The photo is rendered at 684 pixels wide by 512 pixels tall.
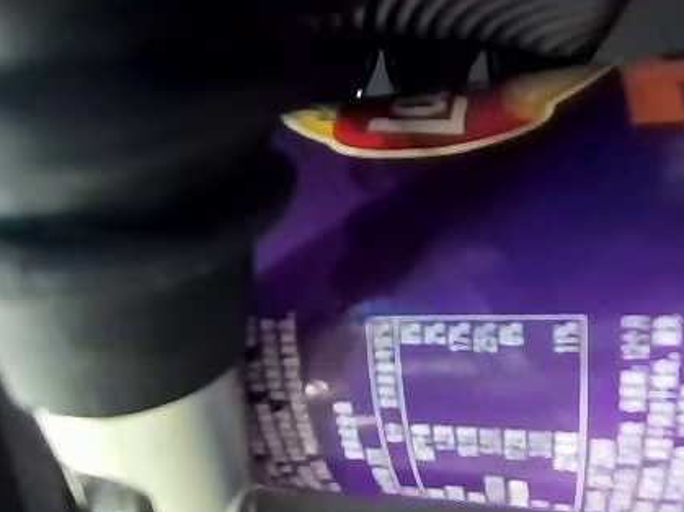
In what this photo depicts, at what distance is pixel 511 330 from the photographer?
0.222ft

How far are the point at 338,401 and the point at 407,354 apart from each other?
0.01 meters

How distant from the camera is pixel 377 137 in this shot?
8.0cm

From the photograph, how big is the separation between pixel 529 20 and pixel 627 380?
51 mm

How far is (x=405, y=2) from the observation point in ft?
0.21

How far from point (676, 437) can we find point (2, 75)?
86mm

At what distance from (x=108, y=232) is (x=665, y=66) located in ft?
0.26

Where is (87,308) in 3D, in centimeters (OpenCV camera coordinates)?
(-2.7, 0.6, 5.3)

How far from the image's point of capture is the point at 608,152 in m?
0.07

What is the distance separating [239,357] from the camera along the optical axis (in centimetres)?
6.9

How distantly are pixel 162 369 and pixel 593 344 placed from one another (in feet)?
0.18

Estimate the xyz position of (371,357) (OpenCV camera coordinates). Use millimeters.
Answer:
(4, 15, 73)

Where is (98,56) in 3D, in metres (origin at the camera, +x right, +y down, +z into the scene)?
(-0.020, -0.016, 0.042)

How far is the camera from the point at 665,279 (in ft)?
0.21

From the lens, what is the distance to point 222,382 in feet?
0.23

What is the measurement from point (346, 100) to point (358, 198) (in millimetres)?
23

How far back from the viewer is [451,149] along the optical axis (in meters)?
0.07

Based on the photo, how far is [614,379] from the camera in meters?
0.07
